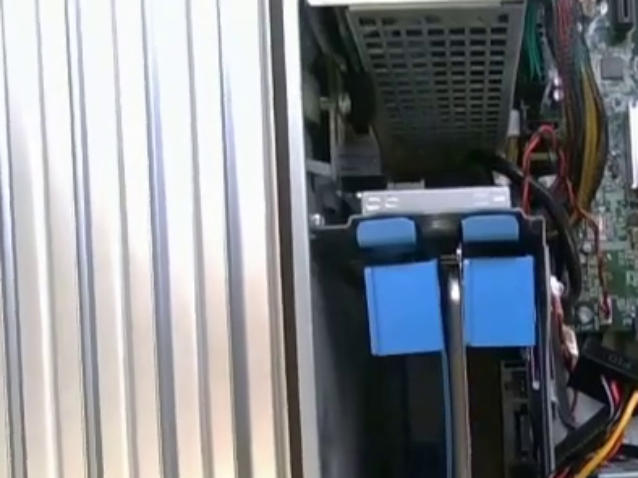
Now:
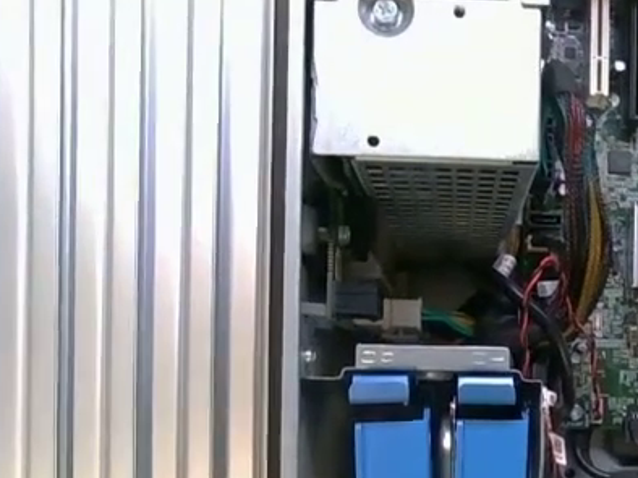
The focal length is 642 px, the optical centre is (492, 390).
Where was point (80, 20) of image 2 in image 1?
out of view
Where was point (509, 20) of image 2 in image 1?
out of view
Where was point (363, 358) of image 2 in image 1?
[369, 205]
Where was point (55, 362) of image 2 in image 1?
[78, 303]
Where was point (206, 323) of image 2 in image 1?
[220, 256]
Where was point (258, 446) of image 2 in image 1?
[277, 373]
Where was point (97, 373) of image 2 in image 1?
[118, 311]
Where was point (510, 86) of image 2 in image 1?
out of view
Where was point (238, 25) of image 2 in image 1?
out of view
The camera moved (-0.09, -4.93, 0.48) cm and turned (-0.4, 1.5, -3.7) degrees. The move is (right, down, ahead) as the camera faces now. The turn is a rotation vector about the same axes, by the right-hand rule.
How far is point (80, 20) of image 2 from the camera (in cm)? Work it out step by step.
Match in image 1: out of view, so can't triangulate
Estimated depth ≈ 33.1 cm
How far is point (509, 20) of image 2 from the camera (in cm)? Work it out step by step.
Match in image 1: out of view, so can't triangulate
Estimated depth ≈ 17.6 cm
